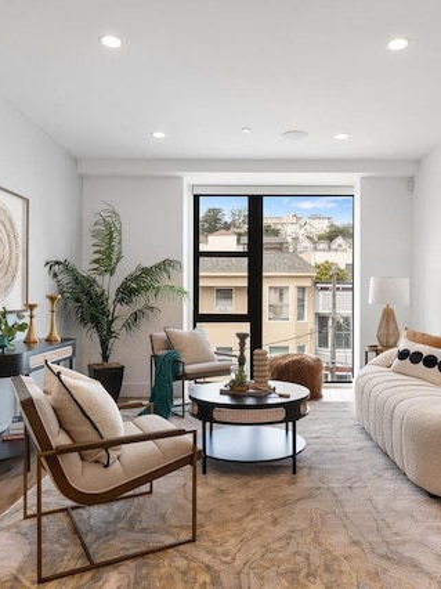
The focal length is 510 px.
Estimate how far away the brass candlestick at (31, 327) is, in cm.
408.0
